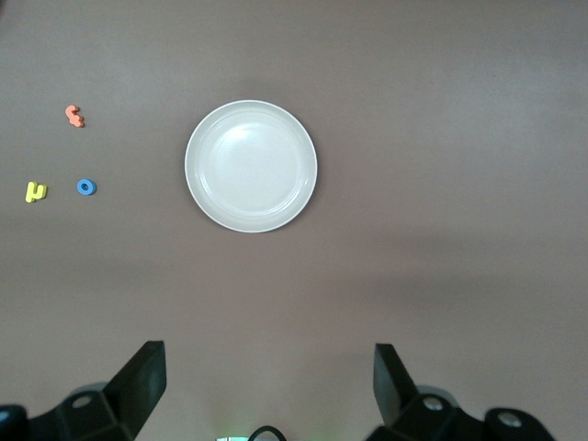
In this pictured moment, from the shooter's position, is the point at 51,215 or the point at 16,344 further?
the point at 16,344

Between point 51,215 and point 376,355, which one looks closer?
point 376,355

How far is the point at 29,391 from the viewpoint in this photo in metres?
0.639

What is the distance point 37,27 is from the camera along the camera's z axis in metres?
0.511

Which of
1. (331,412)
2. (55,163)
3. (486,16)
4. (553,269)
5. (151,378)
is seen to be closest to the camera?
(151,378)

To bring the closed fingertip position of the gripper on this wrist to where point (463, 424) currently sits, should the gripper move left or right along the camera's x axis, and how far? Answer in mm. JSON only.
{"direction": "right", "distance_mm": 59}

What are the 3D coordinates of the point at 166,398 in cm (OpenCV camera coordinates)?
(-23.7, 32.3, 64.5)

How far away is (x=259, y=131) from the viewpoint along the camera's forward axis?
54.2cm

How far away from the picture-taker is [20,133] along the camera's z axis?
21.40 inches

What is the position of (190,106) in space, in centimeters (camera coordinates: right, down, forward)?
(-16.0, -17.6, 53.8)

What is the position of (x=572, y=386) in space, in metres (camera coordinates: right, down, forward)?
(0.504, 0.300, 0.643)

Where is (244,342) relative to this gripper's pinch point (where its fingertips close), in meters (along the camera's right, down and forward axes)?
(-0.079, 0.151, 0.458)

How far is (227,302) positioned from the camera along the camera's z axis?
60.7 cm

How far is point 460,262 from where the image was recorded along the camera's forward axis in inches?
23.40

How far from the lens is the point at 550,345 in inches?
24.68

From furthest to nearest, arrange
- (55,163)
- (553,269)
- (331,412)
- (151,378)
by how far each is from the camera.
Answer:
(331,412), (553,269), (55,163), (151,378)

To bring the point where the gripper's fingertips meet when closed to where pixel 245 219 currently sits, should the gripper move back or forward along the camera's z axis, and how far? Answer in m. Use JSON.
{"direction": "forward", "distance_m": 0.402}

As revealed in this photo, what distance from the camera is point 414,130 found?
0.548 meters

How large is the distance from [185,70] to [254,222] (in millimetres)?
251

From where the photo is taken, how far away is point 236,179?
1.831 feet

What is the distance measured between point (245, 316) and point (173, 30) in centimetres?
46.2

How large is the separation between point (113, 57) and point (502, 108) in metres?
0.592

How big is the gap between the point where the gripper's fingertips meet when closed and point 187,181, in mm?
420

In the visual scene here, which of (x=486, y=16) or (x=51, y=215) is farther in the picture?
(x=51, y=215)

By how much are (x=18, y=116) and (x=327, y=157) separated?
47.7 cm

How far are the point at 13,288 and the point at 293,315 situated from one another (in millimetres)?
478

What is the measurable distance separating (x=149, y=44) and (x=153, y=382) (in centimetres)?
52.4
